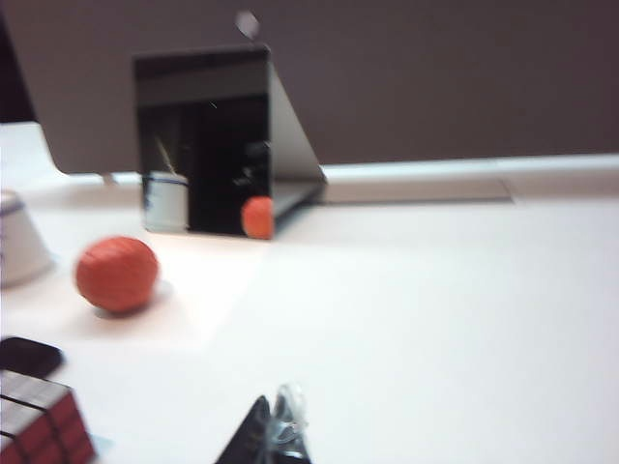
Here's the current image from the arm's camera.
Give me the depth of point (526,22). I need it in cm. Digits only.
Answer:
61.1
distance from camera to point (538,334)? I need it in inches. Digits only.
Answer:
14.0
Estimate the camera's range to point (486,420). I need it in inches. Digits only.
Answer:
11.2
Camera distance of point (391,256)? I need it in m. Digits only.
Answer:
0.490
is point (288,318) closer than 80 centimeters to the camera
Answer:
yes
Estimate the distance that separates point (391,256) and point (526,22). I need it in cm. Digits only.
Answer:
39.8
